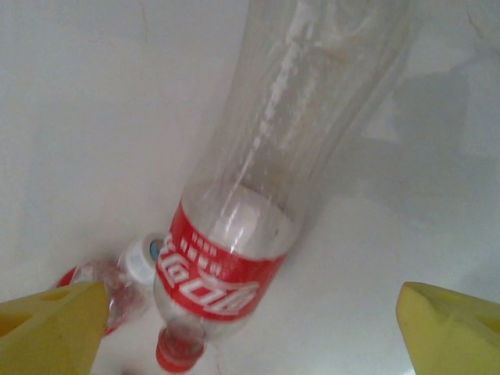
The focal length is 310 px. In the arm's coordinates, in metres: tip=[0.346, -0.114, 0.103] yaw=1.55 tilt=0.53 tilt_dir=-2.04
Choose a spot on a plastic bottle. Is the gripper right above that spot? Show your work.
Plastic bottle: at (315, 58)
Spot straight below the gripper: (326, 215)
Error right in the picture: about -0.010 m
Error up in the picture: about 0.081 m
Picture right, in the arm's axes = (cos(yaw), sin(yaw)) = (cos(1.55), sin(1.55)) = (0.021, 1.000)
Picture up, in the arm's axes = (-sin(yaw), cos(yaw)) = (-1.000, 0.021)
Move = error right * picture right + error up * picture up = -0.010 * (0.021, 1.000) + 0.081 * (-1.000, 0.021) = (-0.081, -0.008) m
New position = tip + move = (0.346, -0.114) + (-0.081, -0.008) = (0.265, -0.122) m
Length of the move = sqrt((-0.081)^2 + (-0.008)^2) = 0.081 m
Lined up (within 0.02 m)? 0.081 >= 0.02, so no
